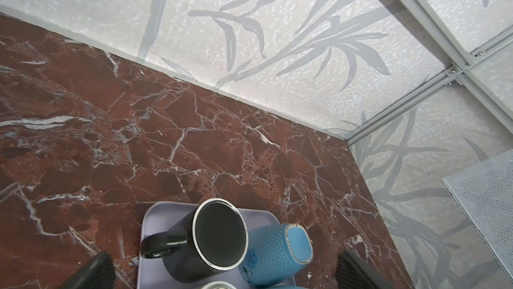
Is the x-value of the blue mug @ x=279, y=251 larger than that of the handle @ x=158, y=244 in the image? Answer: Yes
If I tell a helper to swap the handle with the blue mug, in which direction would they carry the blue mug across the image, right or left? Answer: Left
